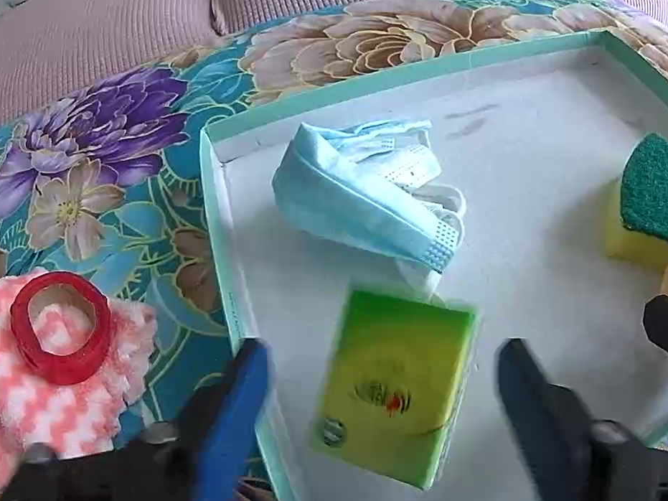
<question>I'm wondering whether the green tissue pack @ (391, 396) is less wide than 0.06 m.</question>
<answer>yep</answer>
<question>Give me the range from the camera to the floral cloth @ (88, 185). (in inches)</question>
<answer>~9.9 in</answer>
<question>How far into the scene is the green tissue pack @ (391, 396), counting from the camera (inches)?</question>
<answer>~4.5 in</answer>
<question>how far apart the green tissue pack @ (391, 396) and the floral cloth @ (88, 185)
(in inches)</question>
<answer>~10.0 in</answer>
